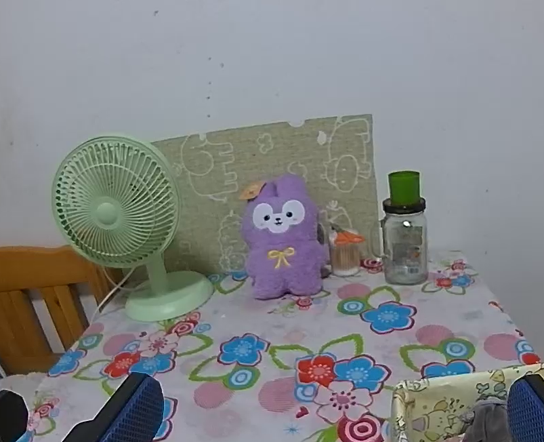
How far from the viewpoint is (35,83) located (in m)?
0.782

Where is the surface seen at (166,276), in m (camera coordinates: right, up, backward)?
(-0.197, -0.101, -0.759)

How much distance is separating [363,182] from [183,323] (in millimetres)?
416

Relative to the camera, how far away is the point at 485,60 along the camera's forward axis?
2.233 feet

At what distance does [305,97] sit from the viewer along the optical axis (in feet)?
2.452

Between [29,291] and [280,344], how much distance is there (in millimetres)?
726

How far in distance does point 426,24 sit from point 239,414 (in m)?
0.710

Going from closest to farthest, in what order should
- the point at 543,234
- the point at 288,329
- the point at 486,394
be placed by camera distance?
the point at 486,394 → the point at 288,329 → the point at 543,234

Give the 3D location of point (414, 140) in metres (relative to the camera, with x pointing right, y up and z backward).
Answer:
(0.264, 0.155, -0.746)

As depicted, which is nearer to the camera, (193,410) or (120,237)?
(193,410)

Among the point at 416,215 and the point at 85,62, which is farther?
the point at 85,62

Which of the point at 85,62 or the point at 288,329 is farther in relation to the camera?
the point at 85,62

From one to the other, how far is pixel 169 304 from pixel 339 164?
0.402 m

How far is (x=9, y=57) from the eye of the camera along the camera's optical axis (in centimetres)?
76.9

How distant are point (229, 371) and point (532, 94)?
2.433 ft

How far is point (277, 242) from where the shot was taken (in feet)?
2.307

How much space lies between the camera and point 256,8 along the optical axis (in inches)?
27.83

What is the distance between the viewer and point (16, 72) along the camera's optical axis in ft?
2.551

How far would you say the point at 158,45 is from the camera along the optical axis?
743 millimetres

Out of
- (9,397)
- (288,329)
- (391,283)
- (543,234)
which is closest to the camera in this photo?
(9,397)

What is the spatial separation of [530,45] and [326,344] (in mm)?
682

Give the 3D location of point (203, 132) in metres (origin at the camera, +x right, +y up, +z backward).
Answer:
(-0.134, 0.170, -0.786)

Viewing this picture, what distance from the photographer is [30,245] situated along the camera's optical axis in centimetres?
89.3
